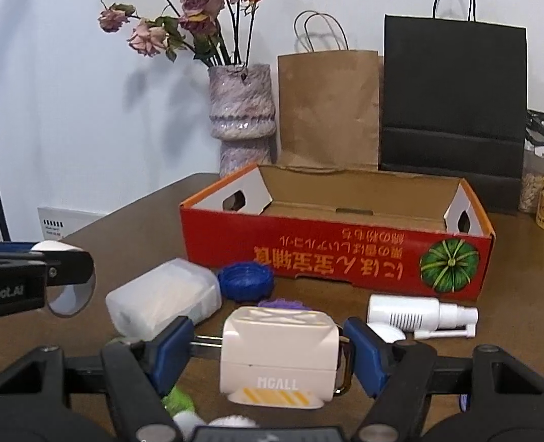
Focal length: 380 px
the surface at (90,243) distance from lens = 0.510 meters.
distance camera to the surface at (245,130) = 0.712 meters.
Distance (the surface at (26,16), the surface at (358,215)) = 1.284 meters.
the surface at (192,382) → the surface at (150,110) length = 0.822 meters.
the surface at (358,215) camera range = 0.572 meters.
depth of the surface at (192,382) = 0.256 meters.
